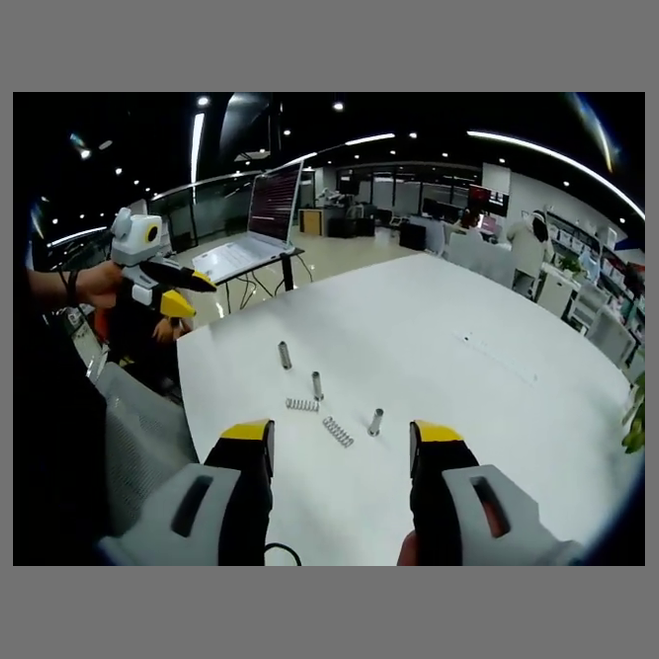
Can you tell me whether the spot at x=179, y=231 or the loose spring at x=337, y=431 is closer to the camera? loose spring at x=337, y=431
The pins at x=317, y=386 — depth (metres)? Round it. 0.30
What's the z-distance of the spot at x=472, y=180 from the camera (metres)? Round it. 3.28
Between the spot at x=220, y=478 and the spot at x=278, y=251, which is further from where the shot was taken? spot at x=278, y=251
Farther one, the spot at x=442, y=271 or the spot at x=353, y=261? spot at x=353, y=261
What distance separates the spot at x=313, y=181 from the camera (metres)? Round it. 4.73
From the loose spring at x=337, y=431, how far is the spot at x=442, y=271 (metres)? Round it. 0.84
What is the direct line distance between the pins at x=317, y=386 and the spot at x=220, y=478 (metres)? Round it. 0.25
